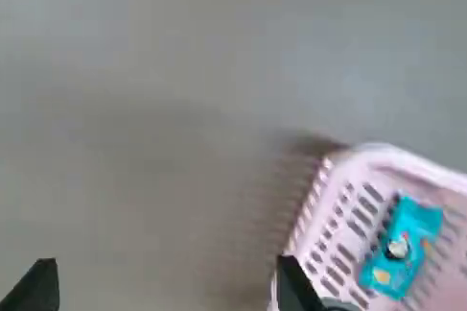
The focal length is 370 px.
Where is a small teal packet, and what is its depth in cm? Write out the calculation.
Pixel: (388, 274)
Edge pixels: (378, 291), (423, 206)
Size in pixels = sqrt((423 - 378)**2 + (291 - 206)**2) = 96 px
Actual size ~ 12.4 cm
Depth = focal length * actual size / size in pixels = 370 * 12.4 / 96 = 47.8 cm
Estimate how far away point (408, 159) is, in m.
0.341
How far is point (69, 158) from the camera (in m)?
0.553
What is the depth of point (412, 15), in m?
0.464
